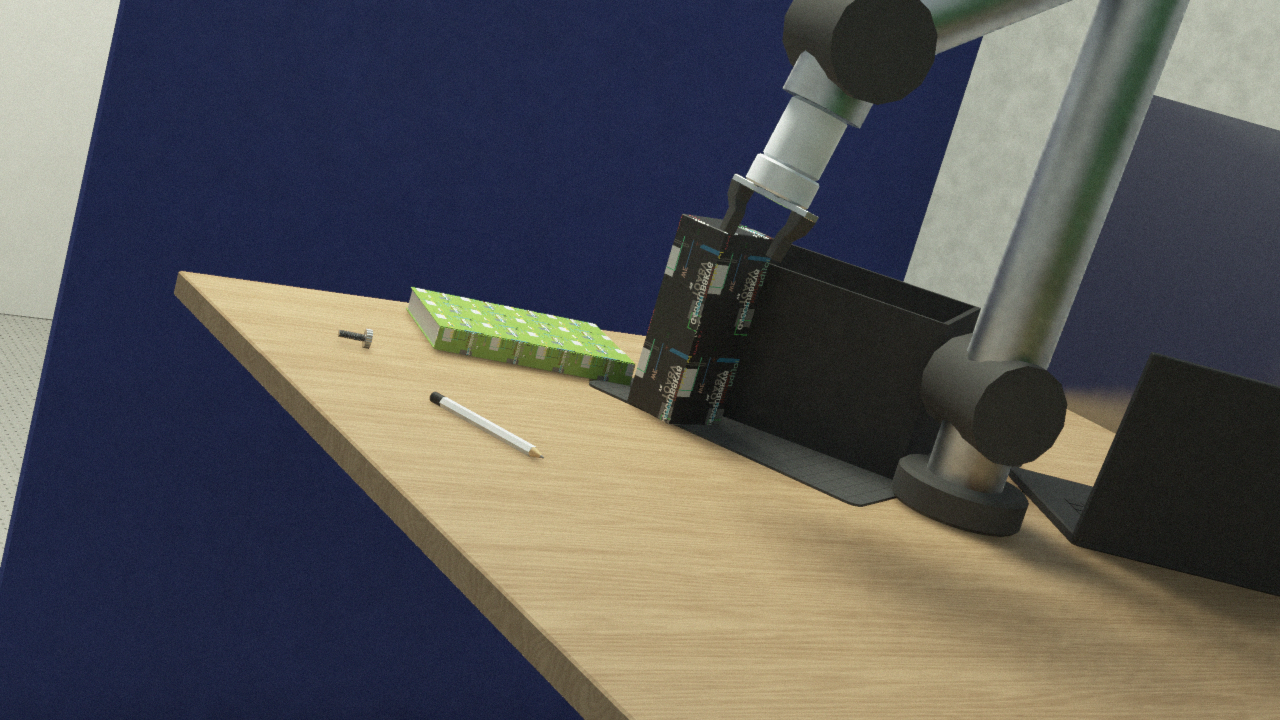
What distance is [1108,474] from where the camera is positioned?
66.73 inches

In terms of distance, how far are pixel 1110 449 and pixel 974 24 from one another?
0.45m

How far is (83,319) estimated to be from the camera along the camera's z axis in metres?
2.10

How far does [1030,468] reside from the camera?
200.6cm

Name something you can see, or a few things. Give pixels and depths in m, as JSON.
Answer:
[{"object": "pencil", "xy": [485, 425], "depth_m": 1.525}, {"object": "laptop", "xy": [1182, 479], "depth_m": 1.701}]

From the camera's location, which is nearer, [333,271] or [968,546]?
[968,546]

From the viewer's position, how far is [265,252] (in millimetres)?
2188

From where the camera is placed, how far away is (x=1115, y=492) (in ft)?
5.59

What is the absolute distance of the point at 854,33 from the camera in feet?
4.83

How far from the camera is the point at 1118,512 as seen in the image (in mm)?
1712

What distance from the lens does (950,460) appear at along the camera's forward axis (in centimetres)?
167.2

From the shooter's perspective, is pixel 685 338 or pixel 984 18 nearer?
pixel 984 18

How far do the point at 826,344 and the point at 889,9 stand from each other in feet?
1.35

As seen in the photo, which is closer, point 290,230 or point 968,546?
point 968,546

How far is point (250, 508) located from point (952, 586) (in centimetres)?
114.1

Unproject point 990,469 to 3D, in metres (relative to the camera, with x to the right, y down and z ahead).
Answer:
(0.340, 0.106, 1.666)

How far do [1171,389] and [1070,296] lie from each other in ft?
0.46

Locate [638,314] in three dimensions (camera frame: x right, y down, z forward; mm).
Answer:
(-2, -67, 2522)
